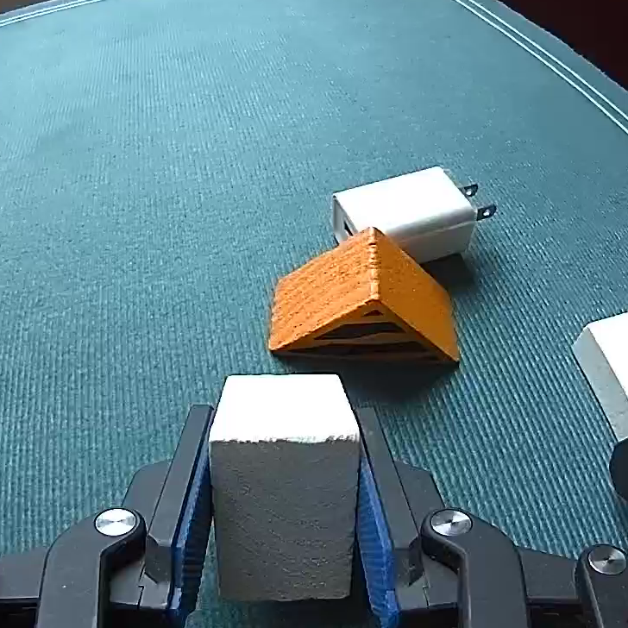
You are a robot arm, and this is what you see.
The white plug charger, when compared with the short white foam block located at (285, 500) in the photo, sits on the right.
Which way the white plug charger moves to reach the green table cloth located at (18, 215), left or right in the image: left.
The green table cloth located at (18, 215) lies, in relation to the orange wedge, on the left side of it in the image.
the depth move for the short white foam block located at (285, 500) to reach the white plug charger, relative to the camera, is farther
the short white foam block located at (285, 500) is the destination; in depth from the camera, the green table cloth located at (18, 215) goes closer
